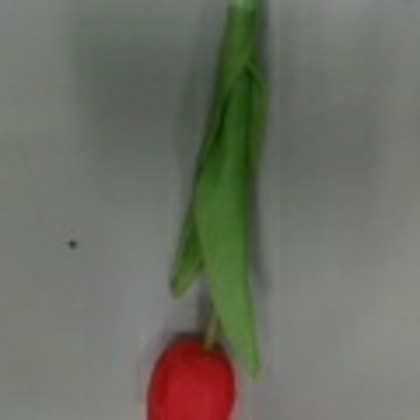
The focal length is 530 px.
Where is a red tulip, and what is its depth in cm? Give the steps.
Location: (190, 379)
Edges: (152, 378), (232, 378)
Apparent span = 232 - 152 = 80 px
Physical span: about 3.1 cm
Depth = focal length * physical span / apparent span = 530 * 3.1 / 80 = 20.5 cm
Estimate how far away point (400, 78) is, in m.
0.17
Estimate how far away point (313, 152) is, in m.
0.18
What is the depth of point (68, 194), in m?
0.20
